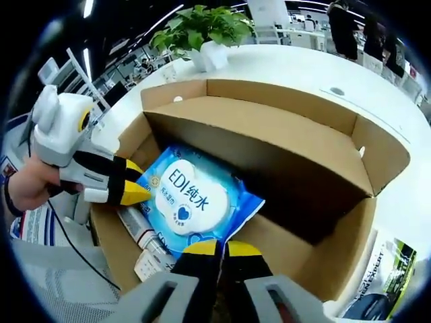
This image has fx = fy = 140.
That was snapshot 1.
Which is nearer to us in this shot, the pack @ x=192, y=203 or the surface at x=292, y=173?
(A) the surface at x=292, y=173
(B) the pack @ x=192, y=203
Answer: A
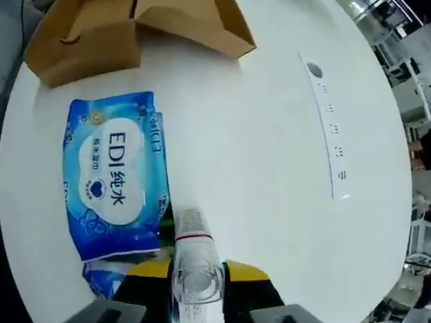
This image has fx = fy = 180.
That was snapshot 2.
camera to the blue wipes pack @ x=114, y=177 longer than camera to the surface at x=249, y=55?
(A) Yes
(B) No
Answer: B
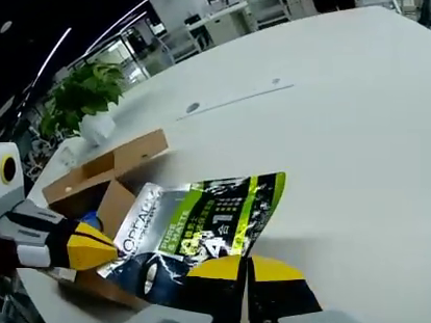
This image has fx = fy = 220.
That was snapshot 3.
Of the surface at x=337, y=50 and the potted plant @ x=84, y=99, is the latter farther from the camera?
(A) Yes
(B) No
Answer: A
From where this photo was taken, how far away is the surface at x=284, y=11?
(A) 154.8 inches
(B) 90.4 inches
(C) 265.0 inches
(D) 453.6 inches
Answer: B
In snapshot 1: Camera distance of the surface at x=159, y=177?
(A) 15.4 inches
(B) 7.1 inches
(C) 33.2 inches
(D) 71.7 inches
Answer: B
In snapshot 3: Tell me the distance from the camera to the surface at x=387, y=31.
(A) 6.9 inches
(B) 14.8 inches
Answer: B
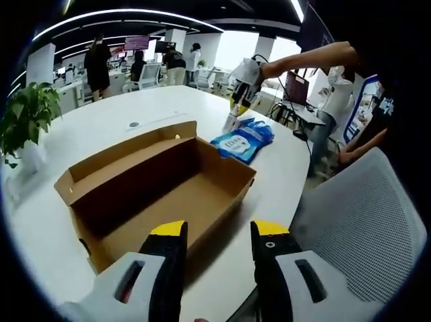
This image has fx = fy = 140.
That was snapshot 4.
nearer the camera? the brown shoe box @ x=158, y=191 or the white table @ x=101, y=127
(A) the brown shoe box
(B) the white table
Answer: A
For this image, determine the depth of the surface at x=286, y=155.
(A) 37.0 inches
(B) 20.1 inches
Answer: B
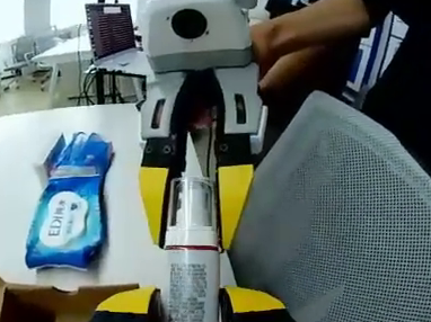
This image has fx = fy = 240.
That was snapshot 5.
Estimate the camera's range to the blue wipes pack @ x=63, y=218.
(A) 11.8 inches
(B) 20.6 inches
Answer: A
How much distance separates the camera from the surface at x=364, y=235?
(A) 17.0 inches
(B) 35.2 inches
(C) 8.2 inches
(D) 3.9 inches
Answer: C
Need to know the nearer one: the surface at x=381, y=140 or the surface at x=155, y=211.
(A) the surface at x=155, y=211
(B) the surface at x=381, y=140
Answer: A
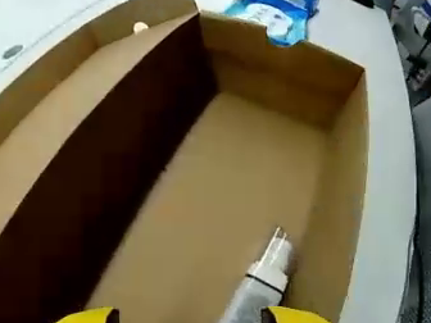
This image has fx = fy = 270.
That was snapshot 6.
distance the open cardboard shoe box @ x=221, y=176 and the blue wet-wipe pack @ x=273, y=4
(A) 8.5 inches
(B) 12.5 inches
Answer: B
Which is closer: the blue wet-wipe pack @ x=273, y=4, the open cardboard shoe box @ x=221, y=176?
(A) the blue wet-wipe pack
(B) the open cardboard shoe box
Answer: B
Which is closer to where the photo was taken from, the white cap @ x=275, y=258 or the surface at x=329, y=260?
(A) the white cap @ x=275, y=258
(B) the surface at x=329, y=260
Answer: B
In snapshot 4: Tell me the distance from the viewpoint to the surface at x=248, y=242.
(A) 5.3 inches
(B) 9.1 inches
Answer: B
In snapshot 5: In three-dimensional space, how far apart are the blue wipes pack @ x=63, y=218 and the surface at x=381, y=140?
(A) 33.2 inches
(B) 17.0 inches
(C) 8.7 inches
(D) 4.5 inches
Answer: B
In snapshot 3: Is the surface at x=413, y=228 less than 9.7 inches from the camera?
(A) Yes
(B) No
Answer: A
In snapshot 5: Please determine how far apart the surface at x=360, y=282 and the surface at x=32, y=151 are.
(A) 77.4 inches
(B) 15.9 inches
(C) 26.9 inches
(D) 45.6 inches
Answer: C
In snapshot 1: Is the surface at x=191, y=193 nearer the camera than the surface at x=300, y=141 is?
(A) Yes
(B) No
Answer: B
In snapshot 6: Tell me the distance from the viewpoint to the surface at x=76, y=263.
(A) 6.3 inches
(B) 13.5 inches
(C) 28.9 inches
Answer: A
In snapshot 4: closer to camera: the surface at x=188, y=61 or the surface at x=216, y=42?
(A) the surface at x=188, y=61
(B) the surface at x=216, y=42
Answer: A
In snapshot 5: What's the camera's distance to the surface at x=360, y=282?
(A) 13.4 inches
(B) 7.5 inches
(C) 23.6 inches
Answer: B
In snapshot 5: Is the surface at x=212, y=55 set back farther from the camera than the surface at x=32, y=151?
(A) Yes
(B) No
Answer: B
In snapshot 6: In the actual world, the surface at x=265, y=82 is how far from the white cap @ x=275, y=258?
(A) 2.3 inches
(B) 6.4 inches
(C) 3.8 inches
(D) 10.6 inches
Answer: B
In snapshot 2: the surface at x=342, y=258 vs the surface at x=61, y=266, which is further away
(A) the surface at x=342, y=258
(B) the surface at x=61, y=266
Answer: A
